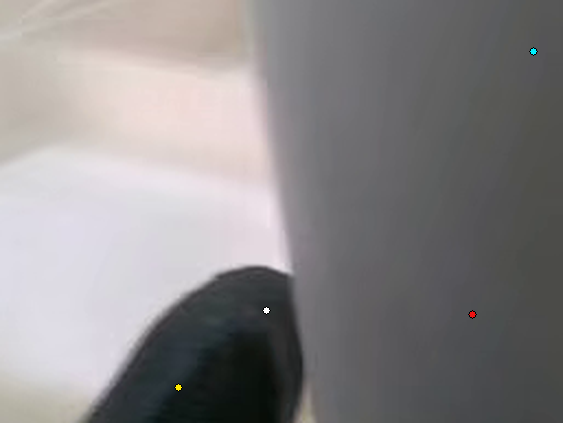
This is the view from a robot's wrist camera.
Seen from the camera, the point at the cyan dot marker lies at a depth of 0.05 m.
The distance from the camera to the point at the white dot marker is 0.08 m.
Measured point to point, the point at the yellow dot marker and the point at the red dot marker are 0.03 m apart.
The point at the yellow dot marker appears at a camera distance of 0.07 m.
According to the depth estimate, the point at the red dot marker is 0.05 m from the camera.
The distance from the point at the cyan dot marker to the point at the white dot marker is 0.04 m.
